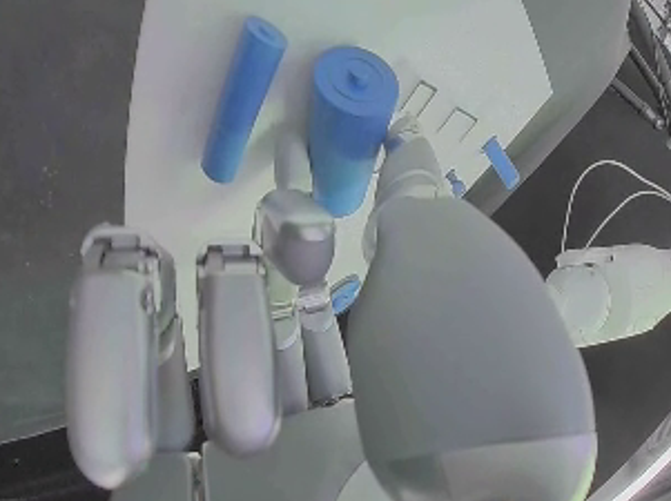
Query: Tell me the actual length of the slimmer blue peg. I need it in mm. Just the number.
Result: 50
